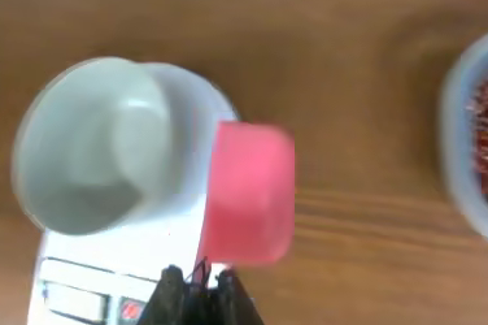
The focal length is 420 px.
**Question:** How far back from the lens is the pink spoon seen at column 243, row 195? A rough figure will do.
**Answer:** 4 inches

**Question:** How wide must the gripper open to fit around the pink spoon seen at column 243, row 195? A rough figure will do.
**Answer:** 1 inch

